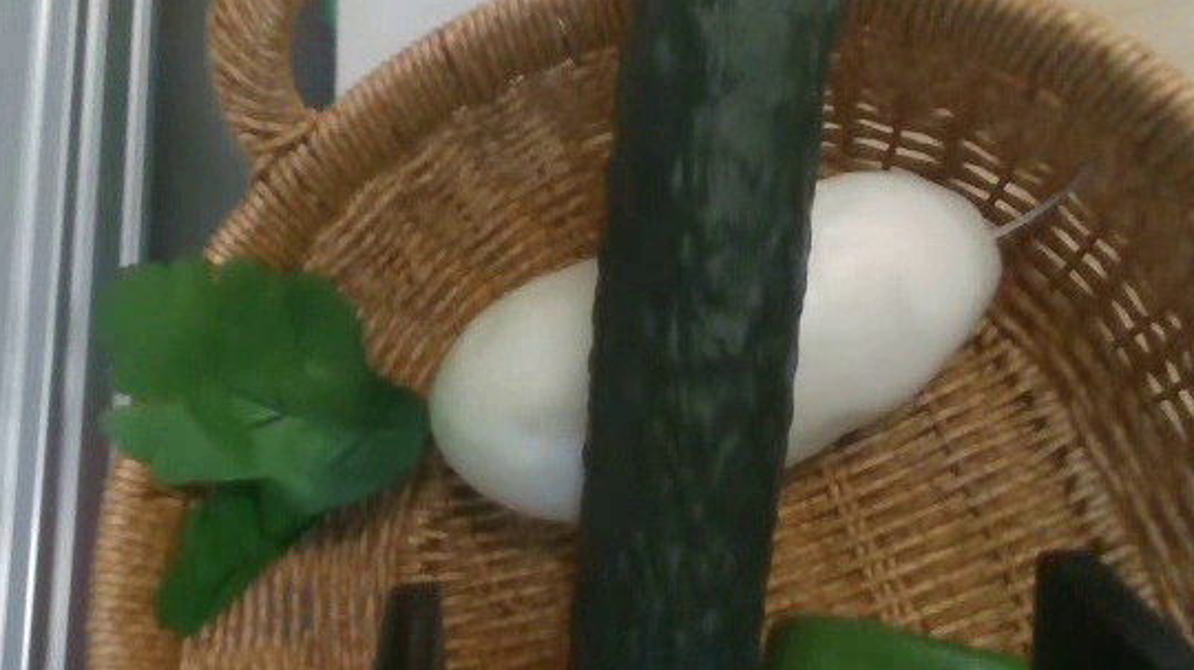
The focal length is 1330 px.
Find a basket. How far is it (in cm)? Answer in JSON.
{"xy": [445, 186], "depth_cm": 33.8}
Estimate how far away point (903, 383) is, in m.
0.281
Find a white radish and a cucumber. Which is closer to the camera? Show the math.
White radish: at (907, 264), depth ≈ 27.3 cm
Cucumber: at (724, 60), depth ≈ 23.5 cm
Compare the depths: 23.5 < 27.3
Answer: cucumber
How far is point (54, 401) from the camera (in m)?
0.526
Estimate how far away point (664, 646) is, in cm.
23.5
